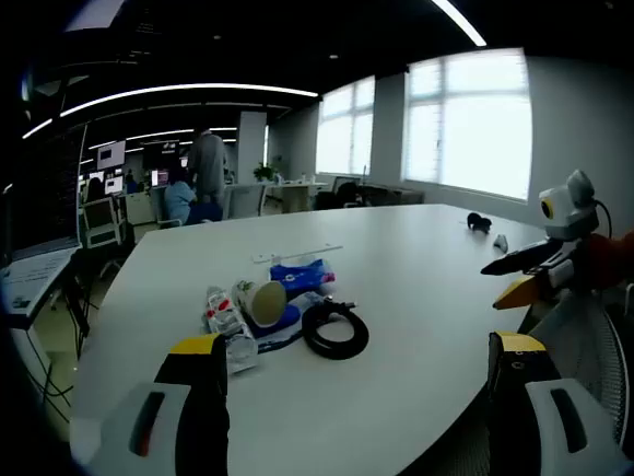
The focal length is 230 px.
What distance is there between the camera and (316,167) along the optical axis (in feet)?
16.039

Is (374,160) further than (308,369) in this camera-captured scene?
Yes

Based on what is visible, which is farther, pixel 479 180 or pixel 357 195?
pixel 357 195

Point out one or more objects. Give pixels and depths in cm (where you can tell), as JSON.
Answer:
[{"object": "coiled black cable", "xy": [333, 327]}, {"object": "crinkled blue packet", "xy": [303, 276], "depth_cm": 48.2}, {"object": "white table", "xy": [438, 253], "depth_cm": 69.0}, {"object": "cylindrical cup", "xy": [265, 301], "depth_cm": 33.8}]

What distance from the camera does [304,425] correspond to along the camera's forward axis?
191 millimetres

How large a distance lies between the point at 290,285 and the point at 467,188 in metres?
2.538

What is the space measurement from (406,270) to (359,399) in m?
0.415

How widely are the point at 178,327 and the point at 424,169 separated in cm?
302.2

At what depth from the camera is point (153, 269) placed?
21.62 inches

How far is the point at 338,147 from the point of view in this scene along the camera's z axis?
13.722ft

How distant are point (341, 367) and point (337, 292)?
0.680ft

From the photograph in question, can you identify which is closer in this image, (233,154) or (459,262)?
(459,262)

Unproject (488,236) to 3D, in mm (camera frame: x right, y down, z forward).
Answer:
(809, -6, 883)

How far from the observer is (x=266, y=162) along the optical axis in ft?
22.235

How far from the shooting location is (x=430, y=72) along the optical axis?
225.8cm

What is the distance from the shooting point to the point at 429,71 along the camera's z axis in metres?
2.265

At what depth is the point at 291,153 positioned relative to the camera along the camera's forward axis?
5.781 metres

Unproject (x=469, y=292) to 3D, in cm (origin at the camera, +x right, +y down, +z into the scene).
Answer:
(34.8, 12.9, 43.9)
